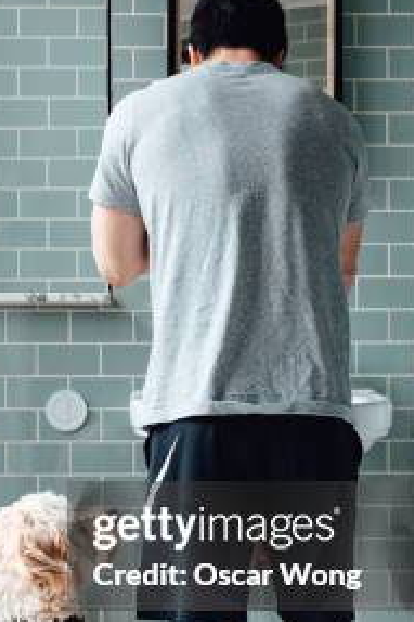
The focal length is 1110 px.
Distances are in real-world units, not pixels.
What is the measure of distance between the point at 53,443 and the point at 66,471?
0.26 ft

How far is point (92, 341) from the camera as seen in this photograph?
278 cm

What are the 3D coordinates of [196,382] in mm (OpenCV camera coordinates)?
(-19, 125, 1945)

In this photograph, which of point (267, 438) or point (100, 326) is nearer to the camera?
point (267, 438)

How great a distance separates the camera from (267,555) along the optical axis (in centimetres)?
208

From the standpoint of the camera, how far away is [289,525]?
79.9 inches

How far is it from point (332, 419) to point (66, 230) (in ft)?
3.80

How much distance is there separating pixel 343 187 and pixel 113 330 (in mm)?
932

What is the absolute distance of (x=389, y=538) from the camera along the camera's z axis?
2735 mm

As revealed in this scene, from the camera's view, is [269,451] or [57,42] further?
[57,42]

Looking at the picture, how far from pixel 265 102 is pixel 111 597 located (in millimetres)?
1217

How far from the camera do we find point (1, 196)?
2.90m

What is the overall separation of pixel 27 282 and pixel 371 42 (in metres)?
1.06

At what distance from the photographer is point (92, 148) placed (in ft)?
9.53

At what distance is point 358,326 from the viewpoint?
2754 mm

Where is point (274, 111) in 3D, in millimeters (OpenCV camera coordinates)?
(118, -351, 1966)

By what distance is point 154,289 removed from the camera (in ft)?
6.73

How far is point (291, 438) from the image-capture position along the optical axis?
1963mm

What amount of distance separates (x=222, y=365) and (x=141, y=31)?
1141mm

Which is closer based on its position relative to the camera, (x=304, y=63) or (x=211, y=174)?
(x=211, y=174)

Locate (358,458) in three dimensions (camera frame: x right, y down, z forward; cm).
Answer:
(29, 28, 211)
